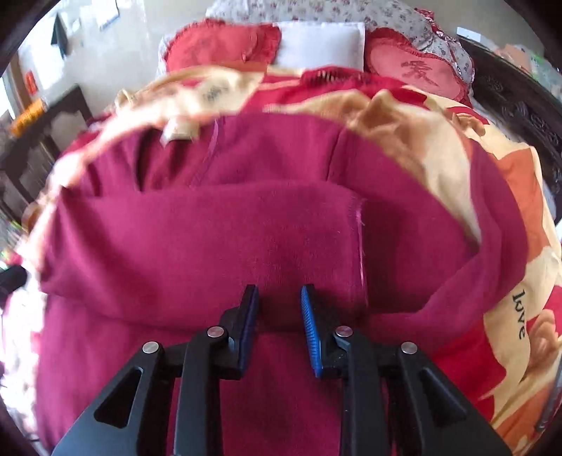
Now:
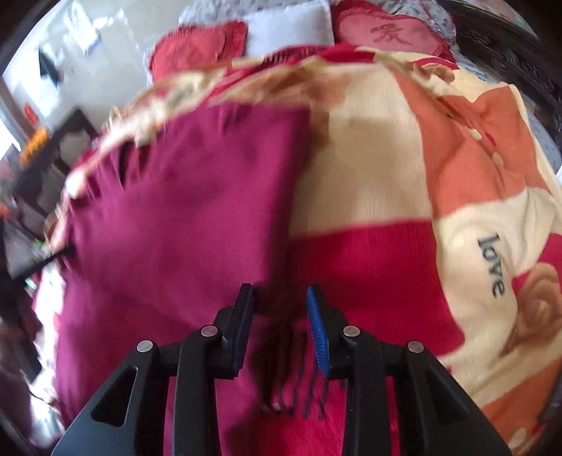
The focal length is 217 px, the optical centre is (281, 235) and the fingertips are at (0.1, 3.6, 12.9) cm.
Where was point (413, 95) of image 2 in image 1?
[472, 154]
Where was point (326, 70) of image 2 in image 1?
[399, 109]
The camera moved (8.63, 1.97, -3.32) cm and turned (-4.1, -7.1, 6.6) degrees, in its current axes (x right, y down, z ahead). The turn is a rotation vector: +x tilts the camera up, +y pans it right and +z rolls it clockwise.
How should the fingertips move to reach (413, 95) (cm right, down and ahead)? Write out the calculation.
In image 1: (472, 154)
Lens distortion: too large to triangulate
Depth ≈ 16.3 cm
Right of the camera ≈ 14.1 cm
Down from the camera ≈ -15.0 cm
From the fingertips = (right, down, depth) - fingertips = (14.1, -15.0, 16.3) - (0.1, 3.6, 12.9) = (14.0, -18.6, 3.4) cm
Between the fingers? no
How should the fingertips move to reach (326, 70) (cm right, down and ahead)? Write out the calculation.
In image 1: (399, 109)
Lens distortion: too large to triangulate
Depth ≈ 19.9 cm
Right of the camera ≈ 5.3 cm
Down from the camera ≈ -19.7 cm
From the fingertips = (right, down, depth) - fingertips = (5.3, -19.7, 19.9) - (0.1, 3.6, 12.9) = (5.2, -23.3, 7.0) cm
Between the fingers? no
